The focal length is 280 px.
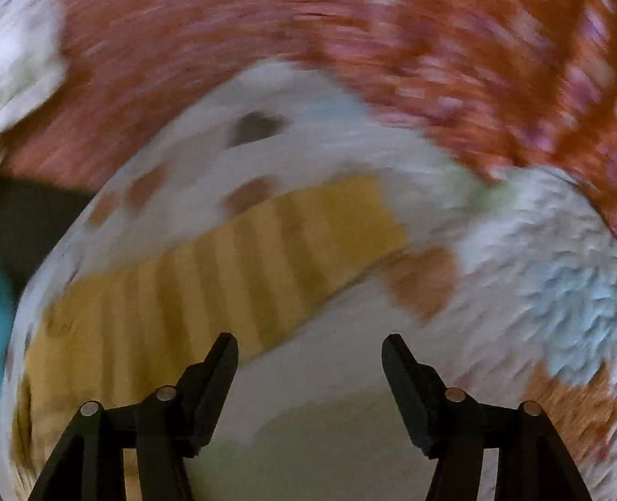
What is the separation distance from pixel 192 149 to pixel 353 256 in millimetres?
244

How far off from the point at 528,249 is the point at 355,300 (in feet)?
0.41

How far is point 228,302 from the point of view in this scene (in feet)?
0.67

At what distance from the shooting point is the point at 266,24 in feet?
0.96

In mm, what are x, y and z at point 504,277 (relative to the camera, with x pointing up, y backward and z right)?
(-16, -146, 124)

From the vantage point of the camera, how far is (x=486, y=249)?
0.517 ft

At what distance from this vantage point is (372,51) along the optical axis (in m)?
0.24

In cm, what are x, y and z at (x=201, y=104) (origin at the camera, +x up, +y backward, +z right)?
(21.9, -35.7, -16.0)

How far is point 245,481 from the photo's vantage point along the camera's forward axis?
0.14 meters

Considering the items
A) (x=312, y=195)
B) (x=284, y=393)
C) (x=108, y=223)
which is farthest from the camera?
(x=108, y=223)

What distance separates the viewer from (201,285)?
0.710 feet

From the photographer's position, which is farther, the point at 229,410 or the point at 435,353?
the point at 229,410

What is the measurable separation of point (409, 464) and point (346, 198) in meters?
0.19

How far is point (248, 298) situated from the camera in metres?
0.20

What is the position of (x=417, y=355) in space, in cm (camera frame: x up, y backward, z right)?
(-6.0, -14.5, 6.3)

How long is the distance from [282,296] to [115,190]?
0.34m

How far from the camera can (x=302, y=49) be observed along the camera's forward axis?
0.34m

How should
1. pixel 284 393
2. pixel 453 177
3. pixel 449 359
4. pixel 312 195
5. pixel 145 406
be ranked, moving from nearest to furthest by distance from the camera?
pixel 145 406, pixel 449 359, pixel 284 393, pixel 453 177, pixel 312 195

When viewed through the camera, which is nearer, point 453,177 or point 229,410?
point 229,410

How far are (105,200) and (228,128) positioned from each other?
0.24 metres

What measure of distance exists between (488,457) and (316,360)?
12.2 centimetres

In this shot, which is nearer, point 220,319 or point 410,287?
point 410,287

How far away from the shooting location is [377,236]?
7.45 inches
